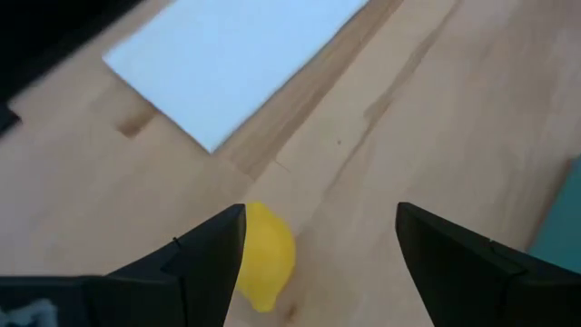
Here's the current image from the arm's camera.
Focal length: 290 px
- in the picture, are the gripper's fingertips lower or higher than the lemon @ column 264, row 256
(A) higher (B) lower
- (A)
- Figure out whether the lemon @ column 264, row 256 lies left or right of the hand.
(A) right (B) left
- (B)
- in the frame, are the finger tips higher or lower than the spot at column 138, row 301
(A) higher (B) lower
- (A)
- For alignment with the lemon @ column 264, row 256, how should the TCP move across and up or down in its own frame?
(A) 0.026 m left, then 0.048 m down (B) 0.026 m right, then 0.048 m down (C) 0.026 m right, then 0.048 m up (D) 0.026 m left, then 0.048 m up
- (A)
